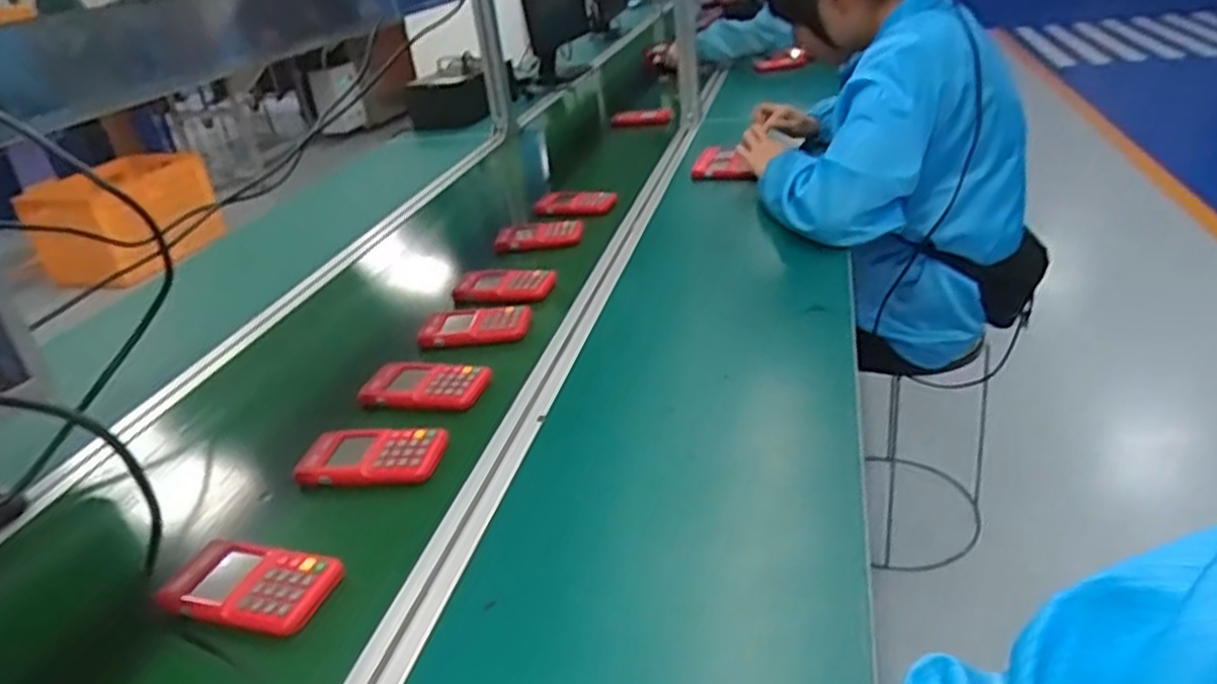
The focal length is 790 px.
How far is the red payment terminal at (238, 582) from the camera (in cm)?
60.2
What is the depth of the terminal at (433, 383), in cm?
83.1
